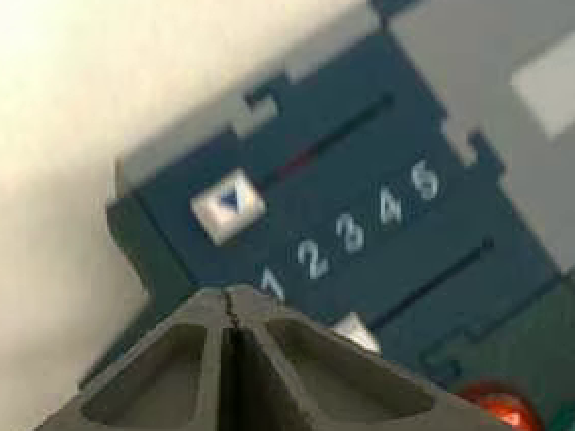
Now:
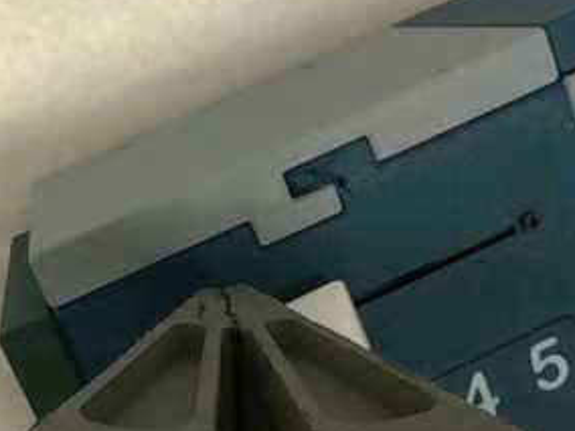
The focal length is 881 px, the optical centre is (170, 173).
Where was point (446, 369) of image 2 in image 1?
[362, 192]
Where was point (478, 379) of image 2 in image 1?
[385, 193]
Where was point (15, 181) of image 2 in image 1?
[105, 199]
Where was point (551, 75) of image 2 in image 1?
[377, 21]
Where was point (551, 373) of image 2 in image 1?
[427, 187]
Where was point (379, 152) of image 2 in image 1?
[293, 80]
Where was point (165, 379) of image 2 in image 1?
on the gripper
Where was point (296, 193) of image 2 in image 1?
[253, 108]
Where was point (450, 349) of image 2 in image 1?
[361, 179]
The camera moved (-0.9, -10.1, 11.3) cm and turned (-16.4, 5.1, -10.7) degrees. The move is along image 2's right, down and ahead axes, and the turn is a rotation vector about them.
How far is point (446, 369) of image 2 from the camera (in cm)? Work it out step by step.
Match in image 1: (362, 192)
Lens distortion: small
With the camera's turn undone = (362, 192) rotated by (16.4, -5.1, 10.7) degrees = (303, -33)
Disparity in y = -33 − 369 = -402 px
Pixels from centre = -33 − 173 = -206 px
Depth = (focal length × move down − pixels from centre × move ahead) ÷ disparity = (881 × (-10.1) − (-206) × 11.3) ÷ (-402) = (-8898.1 − (-2327.8)) ÷ (-402) = -6570.3 ÷ (-402) = 16.3 cm
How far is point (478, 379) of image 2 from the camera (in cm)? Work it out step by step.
Match in image 1: (385, 193)
Lens distortion: small
With the camera's turn undone = (385, 193) rotated by (16.4, -5.1, 10.7) degrees = (325, -28)
Disparity in y = -28 − 379 = -407 px
Pixels from centre = -28 − 173 = -201 px
Depth = (focal length × move down − pixels from centre × move ahead) ÷ disparity = (881 × (-10.1) − (-201) × 11.3) ÷ (-407) = (-8898.1 − (-2271.3)) ÷ (-407) = -6626.8 ÷ (-407) = 16.3 cm
